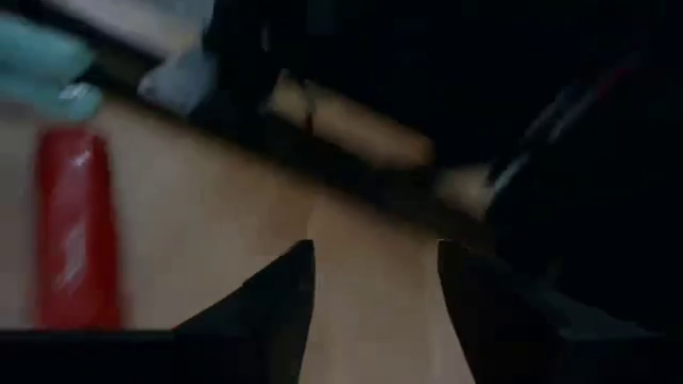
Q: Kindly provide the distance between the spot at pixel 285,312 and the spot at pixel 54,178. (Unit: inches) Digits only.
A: 9.7
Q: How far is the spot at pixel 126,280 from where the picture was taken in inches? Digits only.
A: 8.9
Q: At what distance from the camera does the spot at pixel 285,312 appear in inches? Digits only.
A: 2.7
